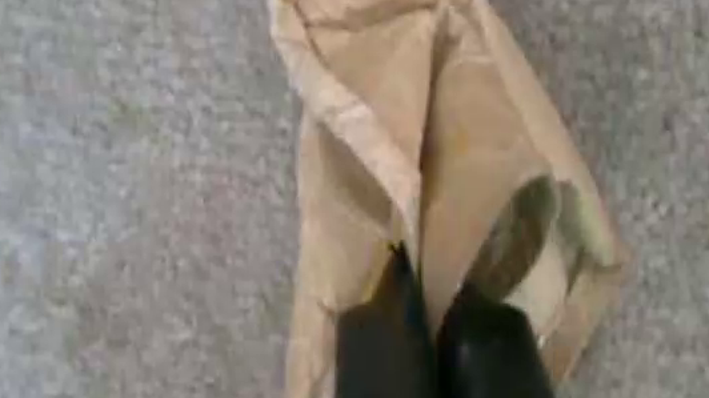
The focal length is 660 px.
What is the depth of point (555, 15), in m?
0.131
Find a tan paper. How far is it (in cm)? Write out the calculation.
Location: (439, 151)
Endpoints: (299, 181), (591, 176)
Span in the image = √((591 − 299)² + (181 − 176)²) = 292 px
Real span ≈ 5.8 cm
Distance = focal length × real span ÷ span in the image = 660 × 5.8 ÷ 292 = 13.1 cm
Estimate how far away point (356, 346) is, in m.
0.116
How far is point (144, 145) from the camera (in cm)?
14.5
